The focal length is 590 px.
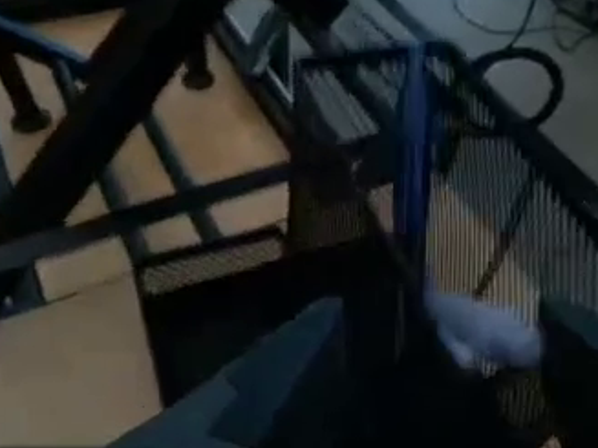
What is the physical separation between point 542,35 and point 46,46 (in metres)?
1.858

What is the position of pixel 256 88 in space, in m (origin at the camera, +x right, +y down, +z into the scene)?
(-0.035, -0.120, 0.535)

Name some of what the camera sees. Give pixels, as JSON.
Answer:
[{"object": "black mesh organizer", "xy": [525, 229]}]

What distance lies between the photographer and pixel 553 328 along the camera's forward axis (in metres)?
0.087

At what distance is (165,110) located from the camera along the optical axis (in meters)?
0.527

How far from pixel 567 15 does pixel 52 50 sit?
2.038 metres

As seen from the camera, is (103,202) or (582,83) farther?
(582,83)

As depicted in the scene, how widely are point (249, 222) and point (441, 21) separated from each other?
173.6 centimetres

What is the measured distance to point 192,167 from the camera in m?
0.485

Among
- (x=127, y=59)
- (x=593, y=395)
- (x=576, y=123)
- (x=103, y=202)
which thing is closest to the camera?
(x=593, y=395)

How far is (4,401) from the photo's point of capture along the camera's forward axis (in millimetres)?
365

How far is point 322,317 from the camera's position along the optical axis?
91 mm

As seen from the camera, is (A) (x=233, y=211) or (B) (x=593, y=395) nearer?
(B) (x=593, y=395)

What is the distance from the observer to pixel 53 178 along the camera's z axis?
0.224 m

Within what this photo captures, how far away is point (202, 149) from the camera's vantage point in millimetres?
497

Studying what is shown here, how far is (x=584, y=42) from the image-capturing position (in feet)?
6.271

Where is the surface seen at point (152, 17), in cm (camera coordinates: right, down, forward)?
(-4.6, -6.7, 19.9)

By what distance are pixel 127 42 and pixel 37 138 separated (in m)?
0.334
